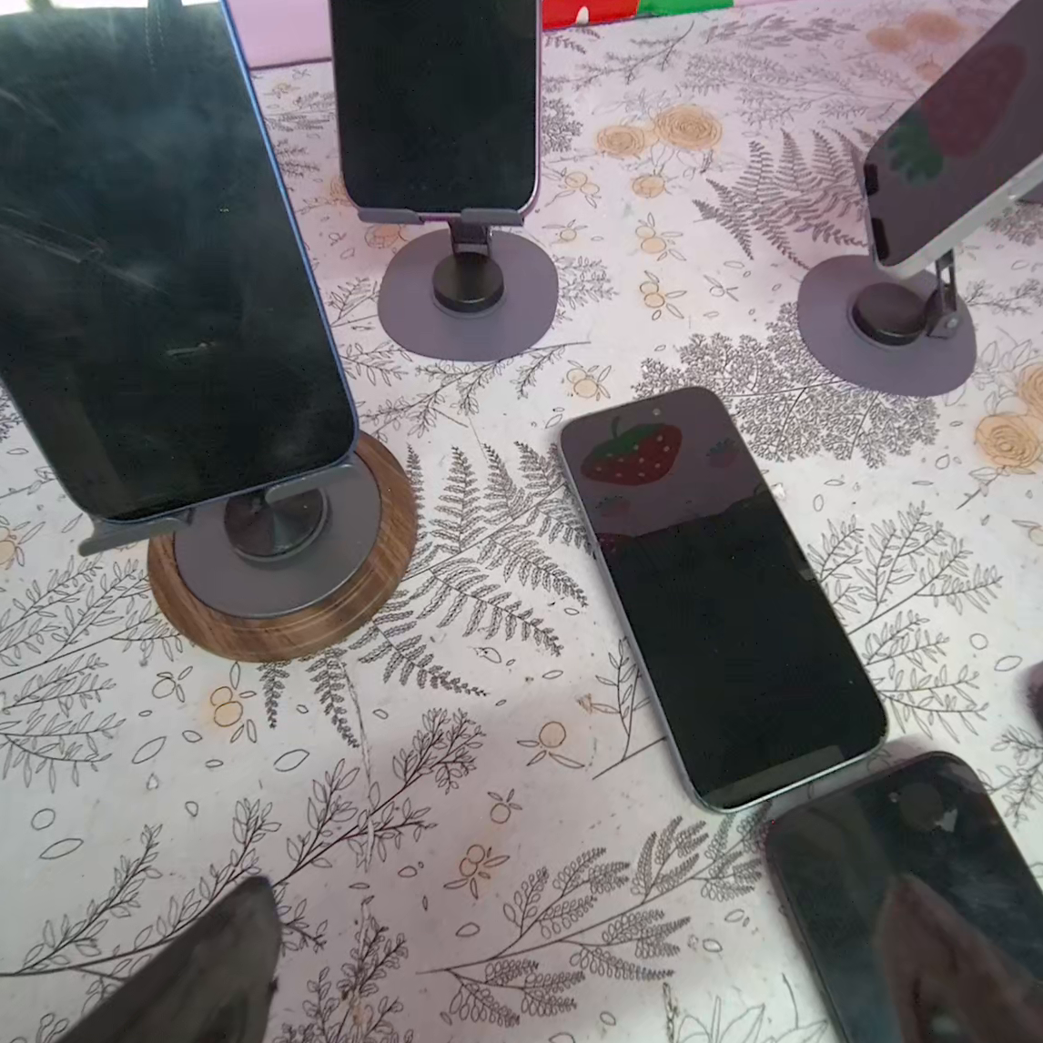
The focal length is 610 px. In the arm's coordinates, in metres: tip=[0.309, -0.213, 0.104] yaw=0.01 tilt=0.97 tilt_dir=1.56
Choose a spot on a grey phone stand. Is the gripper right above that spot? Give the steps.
Grey phone stand: at (890, 334)
Spot straight below the gripper: (567, 920)
Error right in the image ≈ 0.148 m
Error up in the image ≈ 0.219 m
Image right, in the arm's axes = (cos(yaw), sin(yaw)) = (cos(0.01), sin(0.01)) = (1.000, 0.010)
Image up, in the arm's axes = (-sin(yaw), cos(yaw)) = (-0.010, 1.000)
Move = error right × image right + error up × image up = 0.148 × (1.000, 0.010) + 0.219 × (-0.010, 1.000) = (0.146, 0.220) m
New position = tip + move = (0.309, -0.213) + (0.146, 0.220) = (0.455, 0.007) m
Length of the move = √(0.146² + 0.220²) = 0.264 m
Lined up (within 0.02 m)? 0.264 ≥ 0.02, so no
